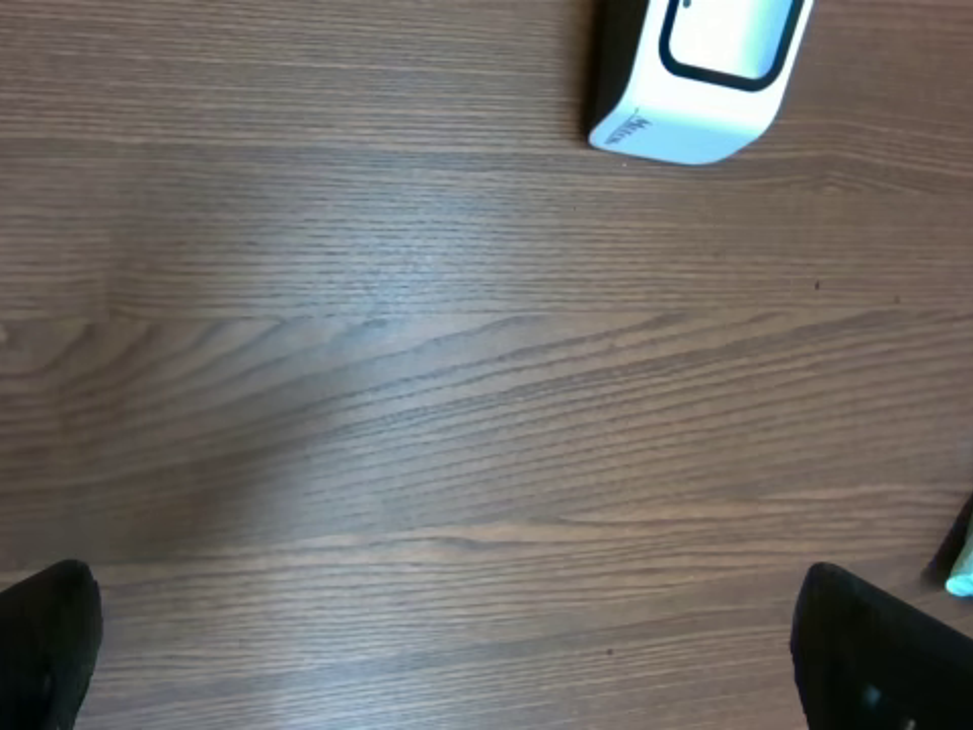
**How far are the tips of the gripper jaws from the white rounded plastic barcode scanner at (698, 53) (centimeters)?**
32.5 cm

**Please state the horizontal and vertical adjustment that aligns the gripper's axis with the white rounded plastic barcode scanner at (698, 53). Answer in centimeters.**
right: 13.0 cm and up: 6.9 cm

